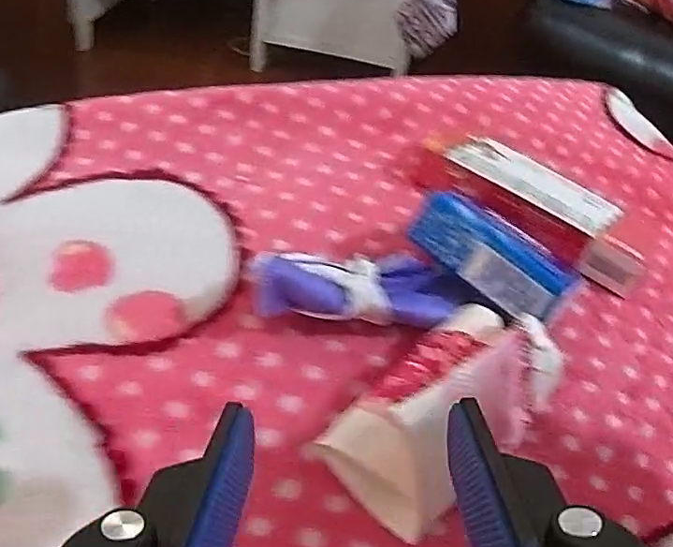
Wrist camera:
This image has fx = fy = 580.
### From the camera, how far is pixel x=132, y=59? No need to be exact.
Approx. 144 centimetres.

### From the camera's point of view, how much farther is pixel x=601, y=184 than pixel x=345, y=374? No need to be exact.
Approx. 13 centimetres.

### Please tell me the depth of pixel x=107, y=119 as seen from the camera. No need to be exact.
Approx. 31 centimetres.

